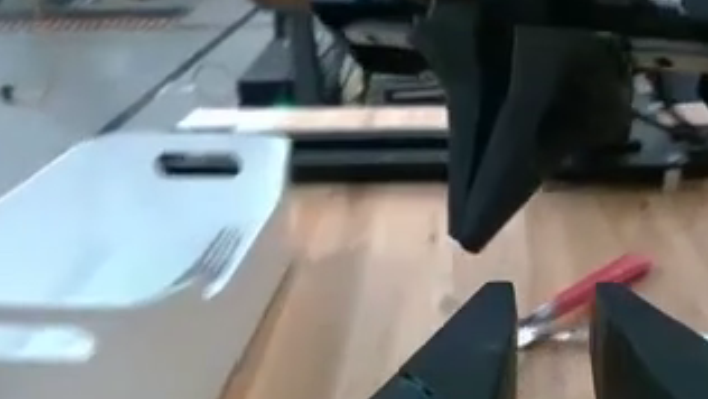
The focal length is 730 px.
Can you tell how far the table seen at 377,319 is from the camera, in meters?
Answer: Roughly 0.44 meters.
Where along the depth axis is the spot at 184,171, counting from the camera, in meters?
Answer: Roughly 0.52 meters.
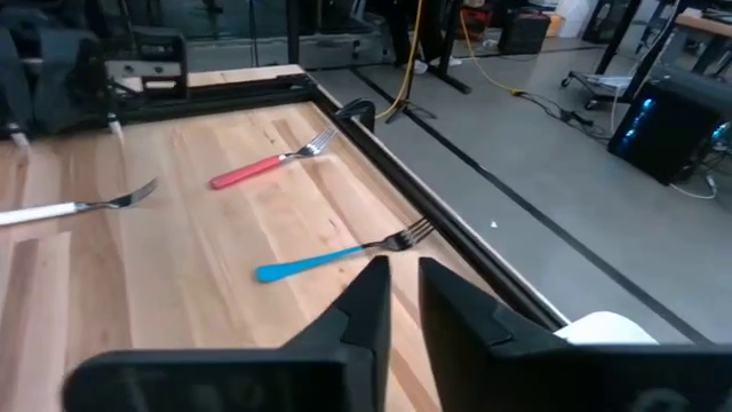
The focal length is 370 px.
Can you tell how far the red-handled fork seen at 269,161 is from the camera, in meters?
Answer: Roughly 0.51 meters.
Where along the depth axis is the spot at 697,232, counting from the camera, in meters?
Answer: Roughly 2.02 meters.
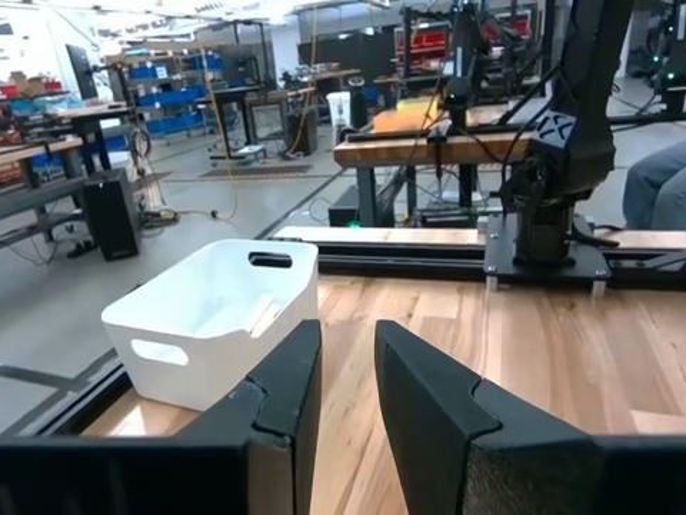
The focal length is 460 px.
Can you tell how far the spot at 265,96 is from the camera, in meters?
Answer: Roughly 5.53 meters.
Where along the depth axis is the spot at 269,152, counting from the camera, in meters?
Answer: Roughly 5.85 meters.
